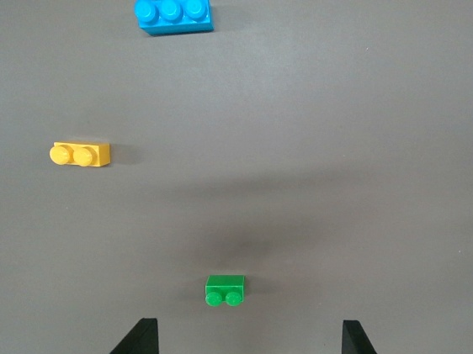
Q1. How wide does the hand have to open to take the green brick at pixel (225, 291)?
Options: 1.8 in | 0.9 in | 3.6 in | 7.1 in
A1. 1.8 in

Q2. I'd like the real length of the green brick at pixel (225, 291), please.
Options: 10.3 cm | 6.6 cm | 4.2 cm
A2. 6.6 cm

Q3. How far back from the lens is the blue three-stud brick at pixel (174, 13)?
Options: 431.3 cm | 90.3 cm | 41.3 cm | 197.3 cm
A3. 41.3 cm

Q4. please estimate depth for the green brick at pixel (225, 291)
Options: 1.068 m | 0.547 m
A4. 0.547 m

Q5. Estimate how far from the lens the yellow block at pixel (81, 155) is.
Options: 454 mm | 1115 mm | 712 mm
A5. 454 mm

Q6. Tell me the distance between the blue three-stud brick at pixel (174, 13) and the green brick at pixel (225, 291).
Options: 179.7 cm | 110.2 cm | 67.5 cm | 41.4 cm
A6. 41.4 cm

